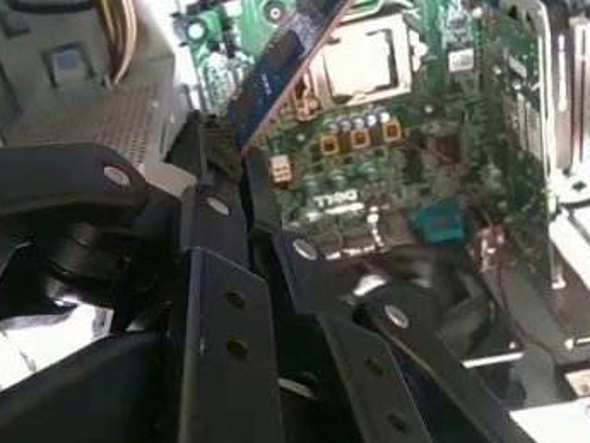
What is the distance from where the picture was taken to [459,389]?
107 mm

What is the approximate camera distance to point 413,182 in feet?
1.40

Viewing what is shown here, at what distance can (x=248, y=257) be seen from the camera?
4.95 inches

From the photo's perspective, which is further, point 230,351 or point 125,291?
point 125,291

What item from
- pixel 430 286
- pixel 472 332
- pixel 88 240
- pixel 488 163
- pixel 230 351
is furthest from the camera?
pixel 488 163

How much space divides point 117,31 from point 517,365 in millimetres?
259

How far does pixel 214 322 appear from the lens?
0.278 feet

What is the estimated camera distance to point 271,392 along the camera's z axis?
0.08 m

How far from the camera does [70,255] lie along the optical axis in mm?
103

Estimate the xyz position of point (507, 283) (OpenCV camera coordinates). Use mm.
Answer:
(116, 34, 397)

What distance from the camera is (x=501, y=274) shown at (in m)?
0.41

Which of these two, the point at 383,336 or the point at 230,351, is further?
the point at 383,336

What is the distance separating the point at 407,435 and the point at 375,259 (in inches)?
12.10

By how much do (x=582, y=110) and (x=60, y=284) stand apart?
1.185 ft

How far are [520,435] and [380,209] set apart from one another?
33.5 cm

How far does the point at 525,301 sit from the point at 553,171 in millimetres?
73

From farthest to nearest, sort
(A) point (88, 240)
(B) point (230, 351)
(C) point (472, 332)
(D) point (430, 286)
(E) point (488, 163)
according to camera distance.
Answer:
(E) point (488, 163) > (D) point (430, 286) > (C) point (472, 332) > (A) point (88, 240) > (B) point (230, 351)

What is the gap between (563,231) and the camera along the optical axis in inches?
17.02

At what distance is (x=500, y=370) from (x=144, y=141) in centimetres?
19.6

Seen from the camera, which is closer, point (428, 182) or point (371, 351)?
point (371, 351)

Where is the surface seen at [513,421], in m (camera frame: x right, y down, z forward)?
(0.032, 0.029, 0.106)

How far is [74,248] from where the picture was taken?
103mm

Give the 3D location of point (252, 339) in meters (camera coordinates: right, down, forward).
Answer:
(-0.006, 0.015, 0.086)
